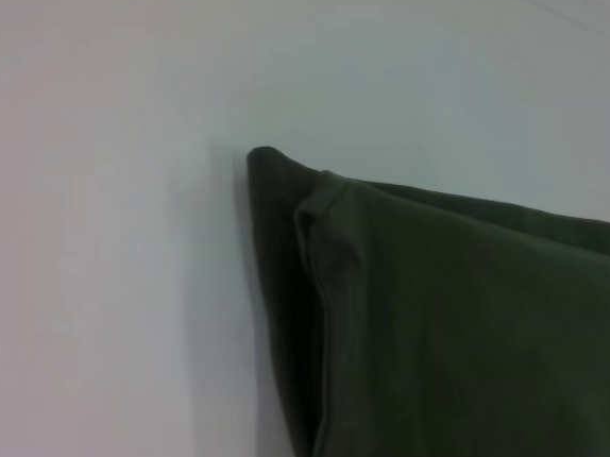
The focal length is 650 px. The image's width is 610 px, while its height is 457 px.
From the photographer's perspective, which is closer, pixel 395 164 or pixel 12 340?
pixel 12 340

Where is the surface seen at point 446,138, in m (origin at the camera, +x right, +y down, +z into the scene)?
(0.067, -0.042, 0.305)

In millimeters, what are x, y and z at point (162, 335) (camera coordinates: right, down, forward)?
(-42, 32, 191)

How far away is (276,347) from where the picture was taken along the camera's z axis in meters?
0.205

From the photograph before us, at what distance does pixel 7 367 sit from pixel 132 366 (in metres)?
0.032

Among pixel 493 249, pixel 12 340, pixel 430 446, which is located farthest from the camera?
pixel 493 249

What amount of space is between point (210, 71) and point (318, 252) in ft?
0.288

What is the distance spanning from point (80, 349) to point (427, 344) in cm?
11.6

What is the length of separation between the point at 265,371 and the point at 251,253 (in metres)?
0.041

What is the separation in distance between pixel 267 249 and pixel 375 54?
0.137 metres

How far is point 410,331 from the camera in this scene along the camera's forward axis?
8.95 inches

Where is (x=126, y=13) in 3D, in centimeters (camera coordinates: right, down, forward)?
(-6.6, -8.0, 24.4)

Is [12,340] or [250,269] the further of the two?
[250,269]

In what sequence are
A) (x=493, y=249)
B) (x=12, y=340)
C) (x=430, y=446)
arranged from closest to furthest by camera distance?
1. (x=12, y=340)
2. (x=430, y=446)
3. (x=493, y=249)

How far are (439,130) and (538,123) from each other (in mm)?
79

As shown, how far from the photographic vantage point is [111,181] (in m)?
0.207

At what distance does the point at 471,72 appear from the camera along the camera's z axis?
0.345 meters

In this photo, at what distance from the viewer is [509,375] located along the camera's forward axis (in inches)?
9.35

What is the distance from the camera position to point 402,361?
0.221 metres

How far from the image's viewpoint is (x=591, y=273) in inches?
11.36

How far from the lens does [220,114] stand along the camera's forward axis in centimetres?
24.4

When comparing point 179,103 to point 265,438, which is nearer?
point 265,438

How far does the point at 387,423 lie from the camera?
0.208 meters
